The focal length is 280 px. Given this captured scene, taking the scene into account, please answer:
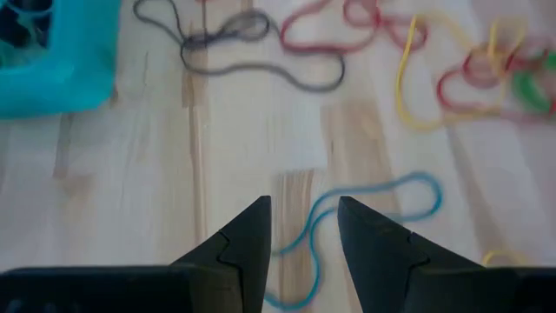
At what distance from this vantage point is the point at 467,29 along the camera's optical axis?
222mm

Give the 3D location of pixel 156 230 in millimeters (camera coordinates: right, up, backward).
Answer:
(-90, -52, -205)

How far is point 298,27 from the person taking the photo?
9.41 inches

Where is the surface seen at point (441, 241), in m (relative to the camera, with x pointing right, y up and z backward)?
(0.106, -0.054, -0.183)

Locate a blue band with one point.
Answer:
(365, 196)

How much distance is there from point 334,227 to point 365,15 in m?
0.176

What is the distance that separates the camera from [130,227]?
0.680 ft

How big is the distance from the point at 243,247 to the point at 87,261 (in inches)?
7.85

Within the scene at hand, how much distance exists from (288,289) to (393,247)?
13.7 cm

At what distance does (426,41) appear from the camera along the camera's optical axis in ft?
0.730

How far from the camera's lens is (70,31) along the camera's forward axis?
0.194 meters

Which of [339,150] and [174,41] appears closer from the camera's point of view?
[339,150]

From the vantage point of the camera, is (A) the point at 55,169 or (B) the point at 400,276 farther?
(A) the point at 55,169

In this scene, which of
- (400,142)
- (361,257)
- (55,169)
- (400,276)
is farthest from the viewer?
(55,169)

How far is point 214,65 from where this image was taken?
23.8 centimetres

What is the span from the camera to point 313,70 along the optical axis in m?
0.226

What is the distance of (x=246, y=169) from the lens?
0.210m

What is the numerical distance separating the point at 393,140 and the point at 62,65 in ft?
0.769
